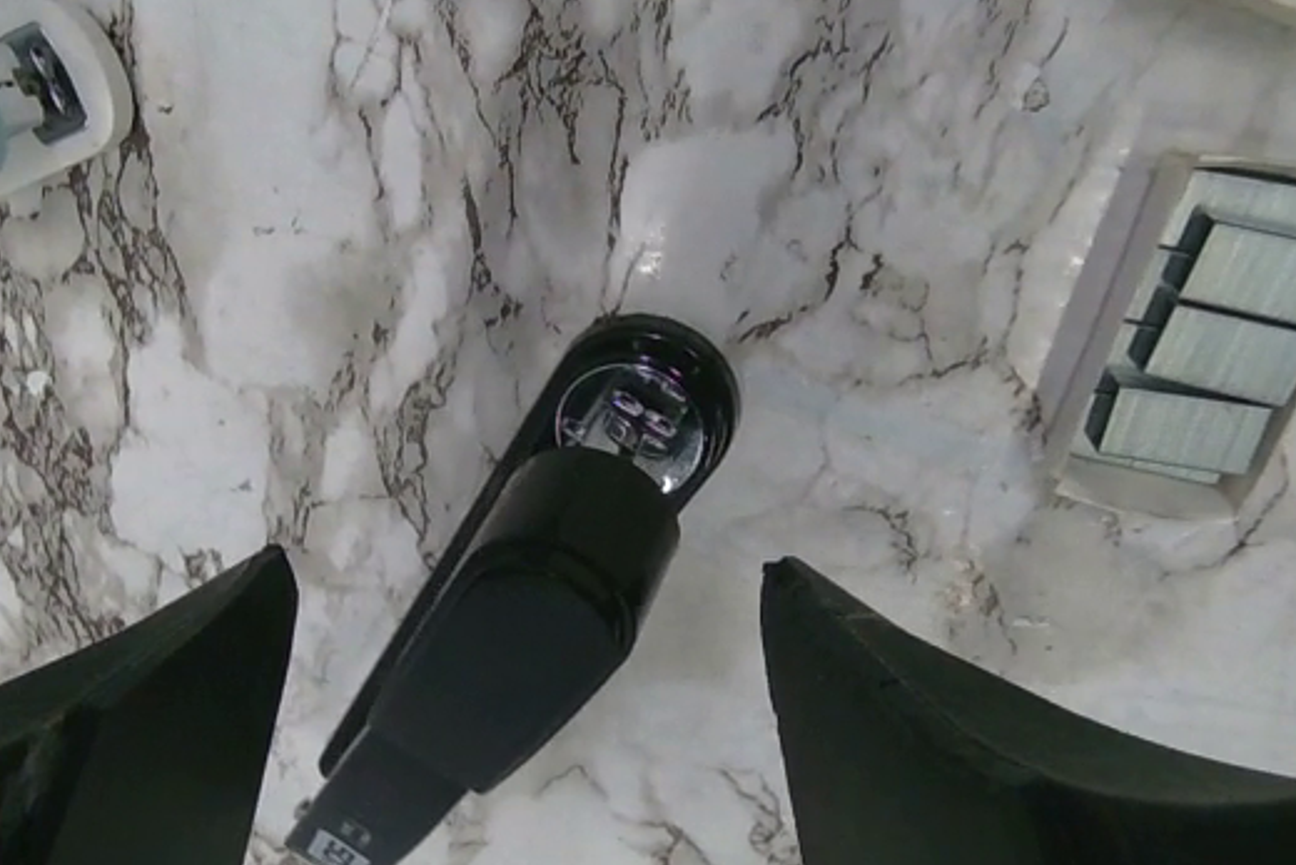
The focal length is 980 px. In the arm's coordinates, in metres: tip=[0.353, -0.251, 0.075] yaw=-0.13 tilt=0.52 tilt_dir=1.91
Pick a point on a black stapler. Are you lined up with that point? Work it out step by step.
Black stapler: at (524, 609)
Where the gripper would land: (525, 580)
Offset right in the image ≈ 0.004 m
Offset up in the image ≈ 0.003 m
Image right, in the arm's axes = (cos(yaw), sin(yaw)) = (cos(-0.13), sin(-0.13)) = (0.992, -0.130)
Image up, in the arm's axes = (-sin(yaw), cos(yaw)) = (0.130, 0.992)
Move = offset right · image right + offset up · image up = 0.004 · (0.992, -0.130) + 0.003 · (0.130, 0.992) = (0.004, 0.002) m
Goal = tip + move = (0.353, -0.251) + (0.004, 0.002) = (0.357, -0.249) m
Distance to move = √(0.004² + 0.002²) = 0.004 m
Lined up (within 0.02 m)? 0.004 < 0.02, so yes
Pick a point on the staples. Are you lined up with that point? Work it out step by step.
Staples: at (1222, 322)
Where the gripper would land: (525, 580)
Offset right in the image ≈ 0.100 m
Offset up in the image ≈ 0.034 m
Image right, in the arm's axes = (cos(yaw), sin(yaw)) = (cos(-0.13), sin(-0.13)) = (0.992, -0.130)
Image up, in the arm's axes = (-sin(yaw), cos(yaw)) = (0.130, 0.992)
Move = offset right · image right + offset up · image up = 0.100 · (0.992, -0.130) + 0.034 · (0.130, 0.992) = (0.104, 0.021) m
Goal = tip + move = (0.353, -0.251) + (0.104, 0.021) = (0.457, -0.230) m
Distance to move = √(0.104² + 0.021²) = 0.106 m
Lined up (within 0.02 m)? 0.106 ≥ 0.02, so no
